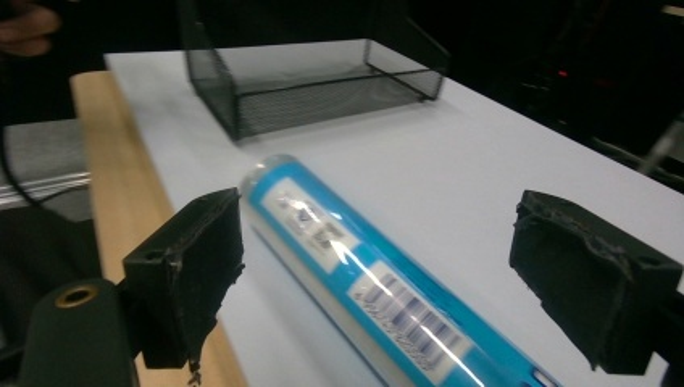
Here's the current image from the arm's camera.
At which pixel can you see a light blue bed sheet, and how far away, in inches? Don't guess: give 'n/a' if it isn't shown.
n/a
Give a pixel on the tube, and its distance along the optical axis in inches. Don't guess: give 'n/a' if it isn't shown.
(363, 282), 7.3 inches
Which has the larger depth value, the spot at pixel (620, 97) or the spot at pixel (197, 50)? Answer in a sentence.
My answer is the spot at pixel (620, 97).
